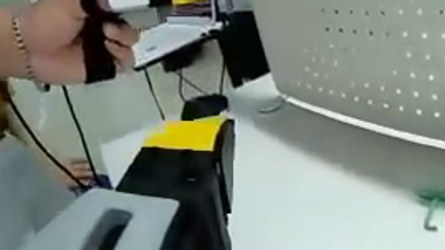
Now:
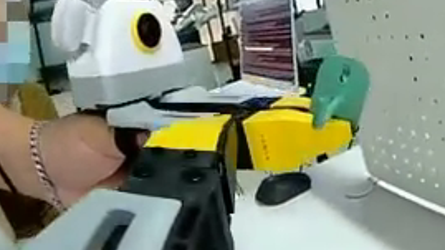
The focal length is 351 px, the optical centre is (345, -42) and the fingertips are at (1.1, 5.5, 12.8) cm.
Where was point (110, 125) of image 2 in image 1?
out of view
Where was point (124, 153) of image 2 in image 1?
[87, 12]
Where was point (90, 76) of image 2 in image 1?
out of view
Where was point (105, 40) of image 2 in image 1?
out of view
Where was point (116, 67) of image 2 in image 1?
out of view
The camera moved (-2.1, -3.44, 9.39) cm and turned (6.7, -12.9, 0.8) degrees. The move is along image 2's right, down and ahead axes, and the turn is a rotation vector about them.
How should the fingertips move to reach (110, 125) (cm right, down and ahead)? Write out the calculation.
In image 1: out of view, so can't triangulate
Depth by eye ≈ 14.3 cm
Right of the camera ≈ -12.8 cm
Down from the camera ≈ 9.1 cm
From the fingertips = (right, down, depth) - fingertips = (-12.8, 9.1, 14.3) - (1.1, 5.5, 12.8) = (-13.9, 3.6, 1.5) cm
Would closing now pinch that exact spot? no
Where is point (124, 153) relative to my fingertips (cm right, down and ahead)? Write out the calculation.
In image 1: (87, 12)
Lens distortion: too large to triangulate
Depth by eye ≈ 14.2 cm
Right of the camera ≈ -12.1 cm
Down from the camera ≈ 10.7 cm
From the fingertips = (right, down, depth) - fingertips = (-12.1, 10.7, 14.2) - (1.1, 5.5, 12.8) = (-13.2, 5.2, 1.4) cm
Would closing now pinch that exact spot? no
